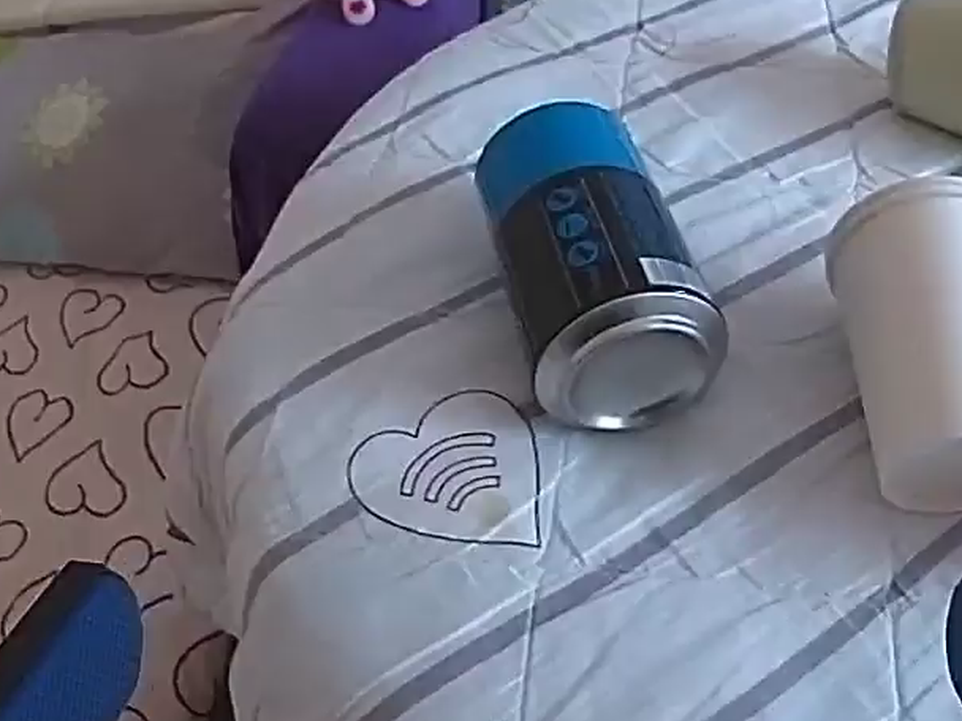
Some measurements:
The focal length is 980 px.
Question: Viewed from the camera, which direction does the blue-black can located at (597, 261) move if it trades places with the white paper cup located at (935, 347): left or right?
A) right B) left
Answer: A

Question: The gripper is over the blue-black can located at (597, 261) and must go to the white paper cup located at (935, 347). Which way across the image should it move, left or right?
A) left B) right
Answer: B

